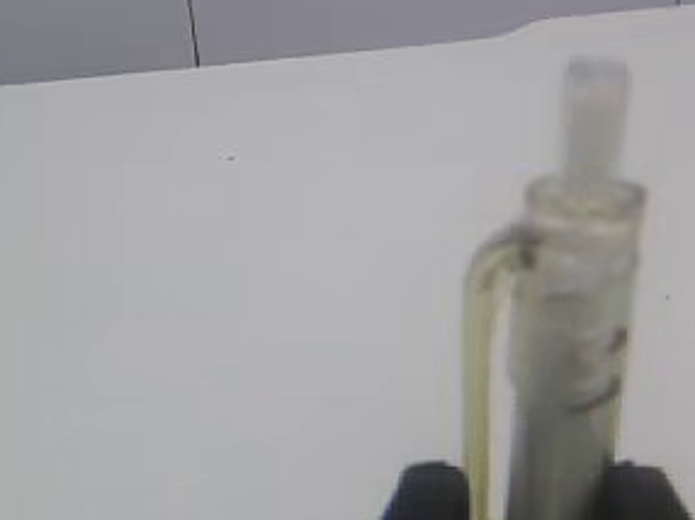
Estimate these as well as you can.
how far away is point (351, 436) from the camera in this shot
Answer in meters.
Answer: About 0.440 meters
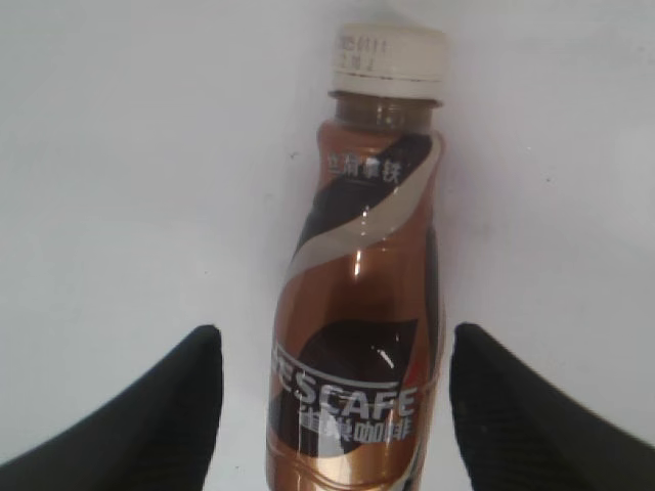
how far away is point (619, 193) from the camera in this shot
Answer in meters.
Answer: About 0.173 meters
